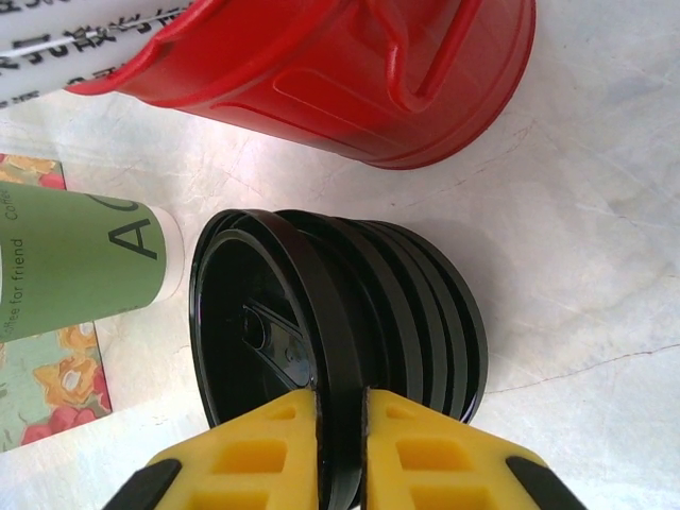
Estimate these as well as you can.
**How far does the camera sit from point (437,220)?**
0.159 metres

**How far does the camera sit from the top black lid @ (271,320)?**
0.135 metres

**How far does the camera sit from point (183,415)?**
0.260 metres

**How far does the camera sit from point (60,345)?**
0.300 metres

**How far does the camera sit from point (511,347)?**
0.146 metres

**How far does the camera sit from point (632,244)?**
0.124 metres

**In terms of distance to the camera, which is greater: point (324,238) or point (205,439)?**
Point (324,238)

